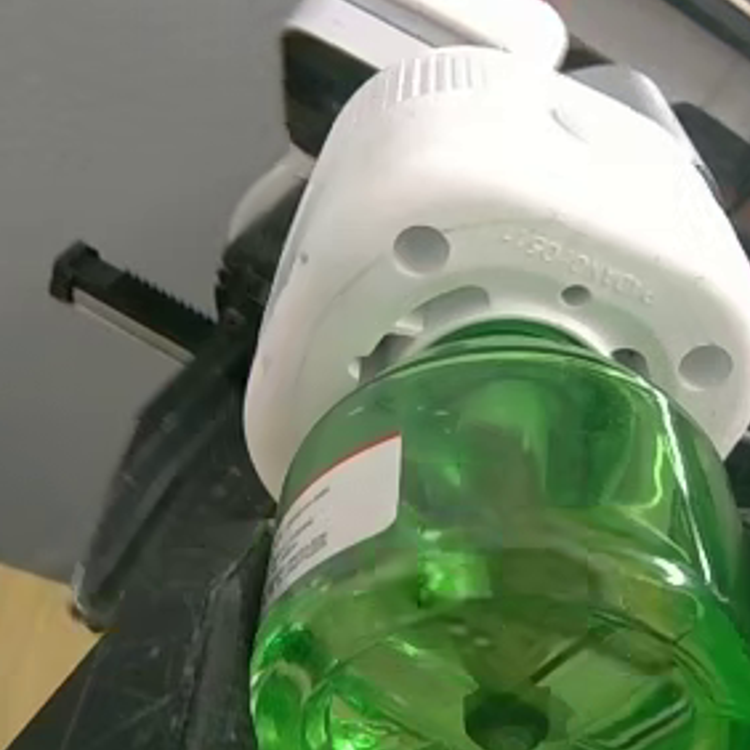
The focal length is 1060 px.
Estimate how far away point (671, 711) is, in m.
0.08
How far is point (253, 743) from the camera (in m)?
0.08
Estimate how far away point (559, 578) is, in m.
0.07
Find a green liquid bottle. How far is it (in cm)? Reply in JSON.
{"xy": [514, 676], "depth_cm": 8.1}
